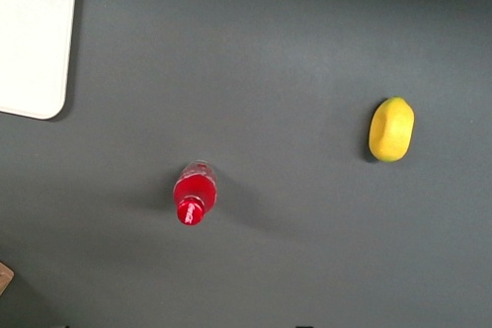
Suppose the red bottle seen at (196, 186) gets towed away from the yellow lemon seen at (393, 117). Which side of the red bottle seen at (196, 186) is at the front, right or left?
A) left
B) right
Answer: A
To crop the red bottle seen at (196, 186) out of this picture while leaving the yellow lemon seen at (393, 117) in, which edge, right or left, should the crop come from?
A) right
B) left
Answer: B
